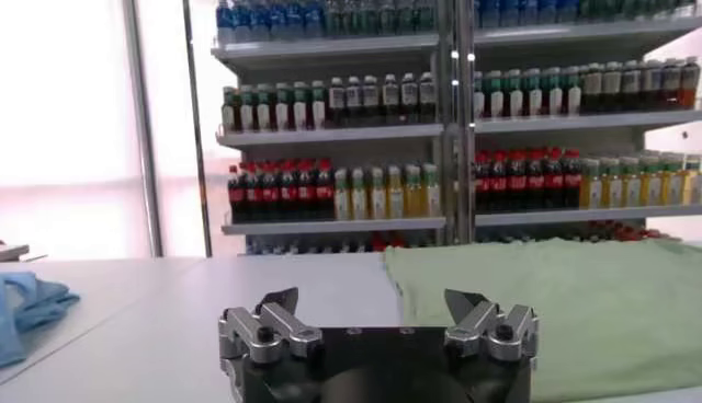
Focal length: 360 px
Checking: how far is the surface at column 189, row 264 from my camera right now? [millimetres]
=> In this image, the depth of the surface at column 189, row 264 is roughly 682 millimetres.
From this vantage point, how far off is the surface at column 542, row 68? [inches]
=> The distance from the camera to the surface at column 542, row 68 is 63.5 inches.
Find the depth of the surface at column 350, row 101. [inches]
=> The z-distance from the camera to the surface at column 350, row 101 is 54.8 inches.
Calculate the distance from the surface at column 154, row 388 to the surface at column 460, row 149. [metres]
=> Measured point to point, the surface at column 154, row 388 and the surface at column 460, row 149 are 1.150 metres apart.
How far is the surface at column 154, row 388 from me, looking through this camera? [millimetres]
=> The surface at column 154, row 388 is at a depth of 327 millimetres.
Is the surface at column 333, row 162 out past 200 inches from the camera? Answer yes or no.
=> No
